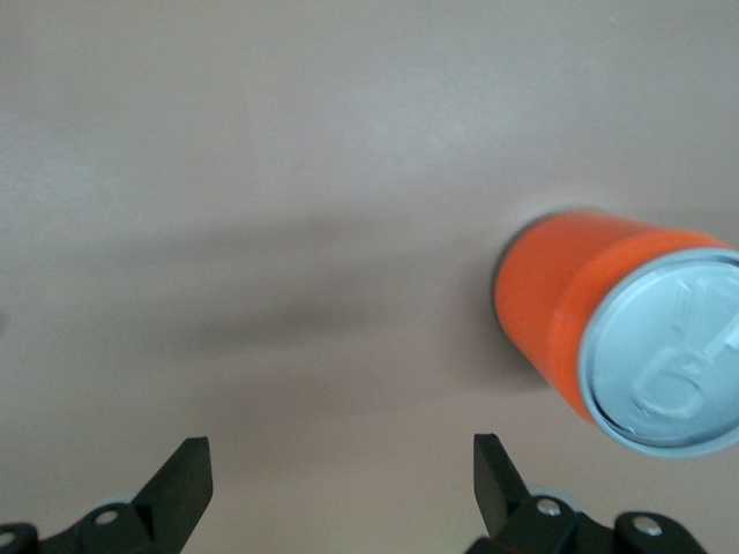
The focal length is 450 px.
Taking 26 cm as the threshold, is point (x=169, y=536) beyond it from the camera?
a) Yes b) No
b
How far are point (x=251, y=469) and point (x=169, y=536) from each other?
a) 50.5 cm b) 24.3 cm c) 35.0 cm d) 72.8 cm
a
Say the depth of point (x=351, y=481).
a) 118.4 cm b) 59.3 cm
b
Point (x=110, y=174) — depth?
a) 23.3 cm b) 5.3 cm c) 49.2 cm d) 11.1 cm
c
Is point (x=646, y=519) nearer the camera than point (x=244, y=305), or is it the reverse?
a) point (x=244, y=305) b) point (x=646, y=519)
b
